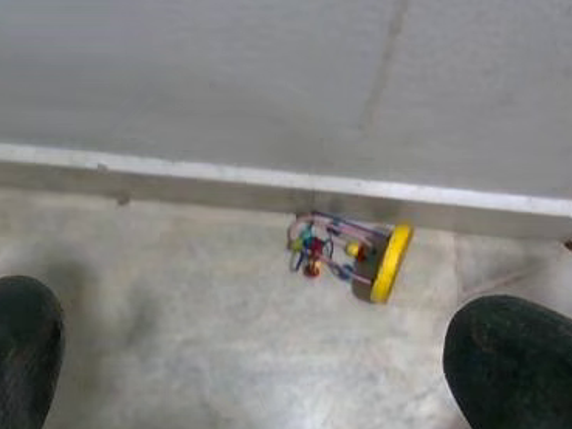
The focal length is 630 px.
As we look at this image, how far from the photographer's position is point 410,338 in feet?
2.257

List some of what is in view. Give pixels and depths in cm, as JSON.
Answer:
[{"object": "marble floor", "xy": [210, 369], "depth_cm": 66.3}]

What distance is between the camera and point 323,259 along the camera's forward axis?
0.693m

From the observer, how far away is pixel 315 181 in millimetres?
638

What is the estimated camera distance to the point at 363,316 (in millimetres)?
690

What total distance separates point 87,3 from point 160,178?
27.6cm

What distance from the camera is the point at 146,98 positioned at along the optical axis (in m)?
0.505

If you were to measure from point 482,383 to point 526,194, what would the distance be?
1.897 feet

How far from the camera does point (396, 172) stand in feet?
2.006

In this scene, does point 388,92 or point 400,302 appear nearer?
point 388,92

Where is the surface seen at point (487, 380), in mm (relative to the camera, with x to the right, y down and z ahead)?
(29, 24, 94)

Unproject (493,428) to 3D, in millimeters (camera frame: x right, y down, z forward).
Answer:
(30, 31, 92)

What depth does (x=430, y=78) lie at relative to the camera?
0.448m

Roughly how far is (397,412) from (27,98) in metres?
0.479

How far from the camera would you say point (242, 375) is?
0.664 metres

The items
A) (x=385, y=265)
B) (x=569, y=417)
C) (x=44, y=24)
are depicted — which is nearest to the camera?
(x=569, y=417)

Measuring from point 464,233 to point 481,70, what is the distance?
0.316 meters

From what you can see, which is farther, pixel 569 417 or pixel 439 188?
pixel 439 188
